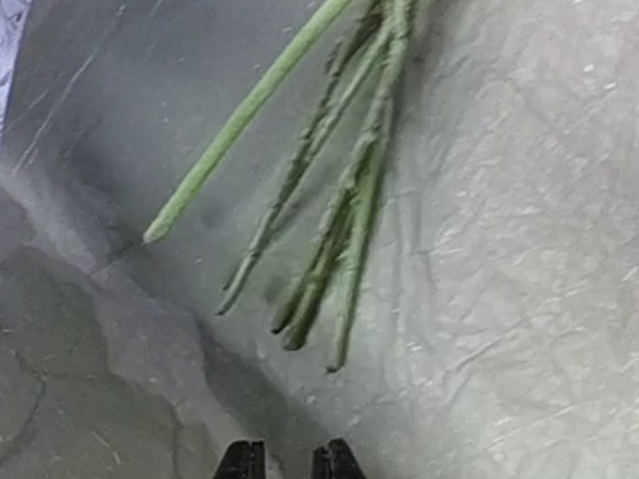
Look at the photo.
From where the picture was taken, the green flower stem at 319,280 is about 230 mm away.
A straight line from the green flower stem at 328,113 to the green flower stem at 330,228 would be 46 mm long.
